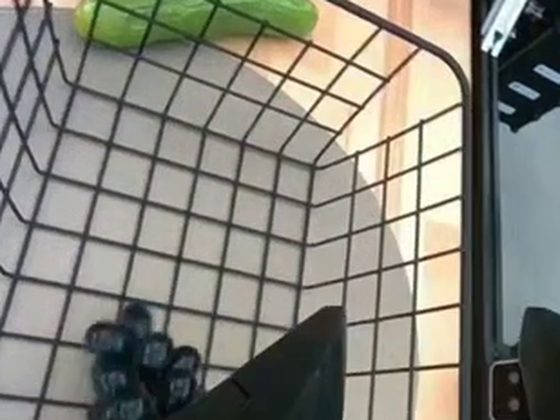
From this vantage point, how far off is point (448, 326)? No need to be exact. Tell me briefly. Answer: Looks like 44 cm.
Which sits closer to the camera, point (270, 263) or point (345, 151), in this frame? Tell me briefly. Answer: Point (270, 263), I think.
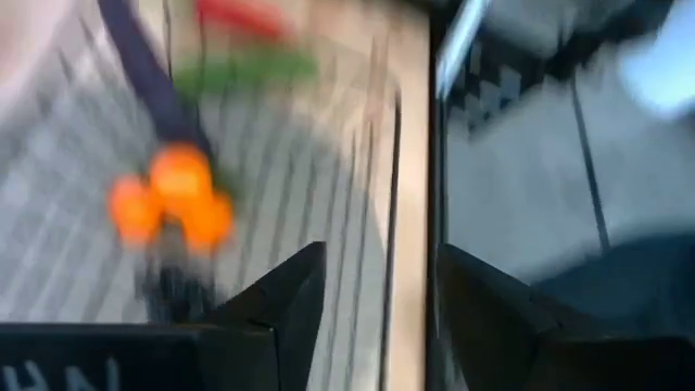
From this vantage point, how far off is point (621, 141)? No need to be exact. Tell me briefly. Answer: Looks like 239 cm.
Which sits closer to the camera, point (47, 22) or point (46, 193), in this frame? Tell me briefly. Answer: Point (46, 193), I think.
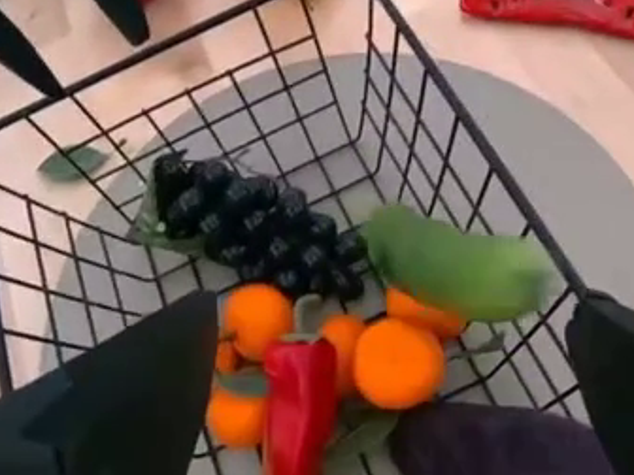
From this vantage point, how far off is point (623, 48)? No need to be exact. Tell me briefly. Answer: Looks like 40 cm.
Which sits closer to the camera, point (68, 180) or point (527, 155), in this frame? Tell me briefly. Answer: Point (527, 155), I think.
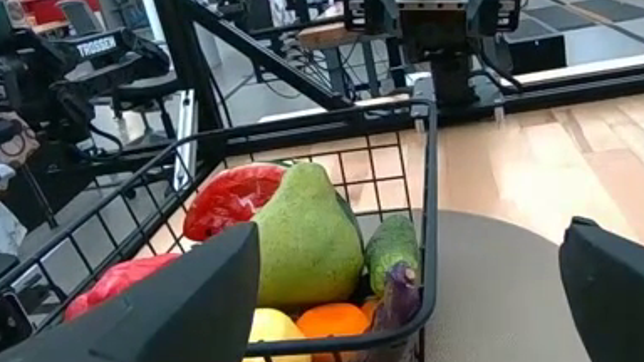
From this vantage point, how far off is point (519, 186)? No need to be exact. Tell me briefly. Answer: Looks like 52 cm.
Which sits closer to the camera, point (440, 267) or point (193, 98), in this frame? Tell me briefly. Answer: Point (440, 267), I think.
